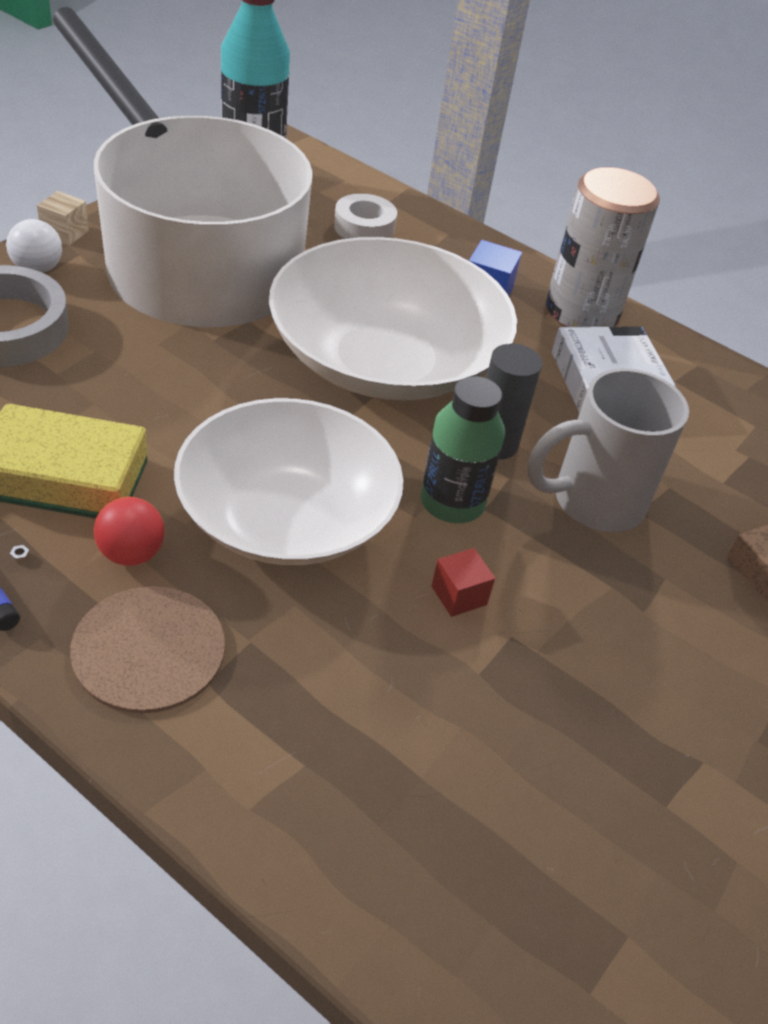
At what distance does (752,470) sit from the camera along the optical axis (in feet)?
2.58

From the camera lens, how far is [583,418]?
0.69 meters

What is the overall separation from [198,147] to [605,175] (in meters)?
0.35

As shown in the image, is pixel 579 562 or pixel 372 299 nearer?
pixel 579 562

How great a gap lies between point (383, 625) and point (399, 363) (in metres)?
0.26

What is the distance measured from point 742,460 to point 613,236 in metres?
0.20

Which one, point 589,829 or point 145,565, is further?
point 145,565

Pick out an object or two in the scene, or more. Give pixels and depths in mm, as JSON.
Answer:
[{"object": "cylinder", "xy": [515, 388], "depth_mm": 714}, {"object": "ball", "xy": [129, 531], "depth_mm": 625}]

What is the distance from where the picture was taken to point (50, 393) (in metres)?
0.76

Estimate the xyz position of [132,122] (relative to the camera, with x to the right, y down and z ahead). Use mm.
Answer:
(-212, -328, 871)

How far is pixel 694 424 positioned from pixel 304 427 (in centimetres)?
31.5

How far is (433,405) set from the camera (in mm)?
797

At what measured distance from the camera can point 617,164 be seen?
3100 mm

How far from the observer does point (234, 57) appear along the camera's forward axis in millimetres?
883

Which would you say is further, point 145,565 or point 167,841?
point 145,565

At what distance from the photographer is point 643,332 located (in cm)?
85.1

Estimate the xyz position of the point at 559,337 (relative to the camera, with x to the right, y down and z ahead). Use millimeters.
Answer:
(143, -142, 842)

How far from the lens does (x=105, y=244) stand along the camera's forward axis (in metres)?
0.83
